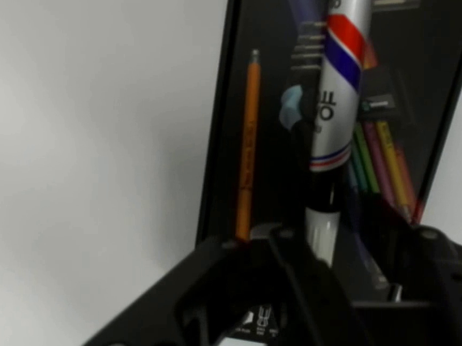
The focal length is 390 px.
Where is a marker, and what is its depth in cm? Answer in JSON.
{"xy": [350, 2], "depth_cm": 13.6}
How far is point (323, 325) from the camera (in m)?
0.08
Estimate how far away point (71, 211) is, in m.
0.21
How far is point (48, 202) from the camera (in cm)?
20.8
